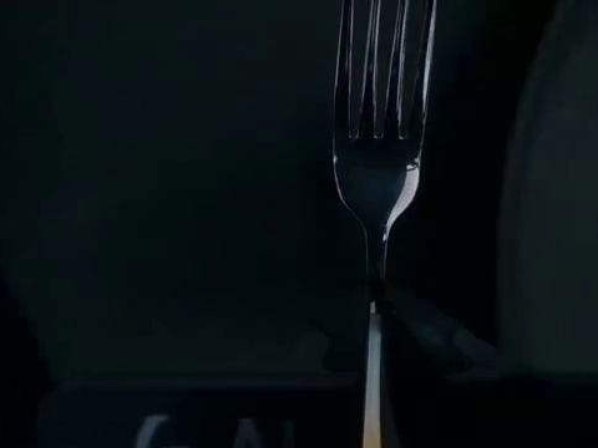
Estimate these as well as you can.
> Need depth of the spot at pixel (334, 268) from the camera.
4.9 in
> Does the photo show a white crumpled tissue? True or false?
false
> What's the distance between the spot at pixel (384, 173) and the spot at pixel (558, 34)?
2.9 in
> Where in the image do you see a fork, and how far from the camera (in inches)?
(376, 163), 4.2 in
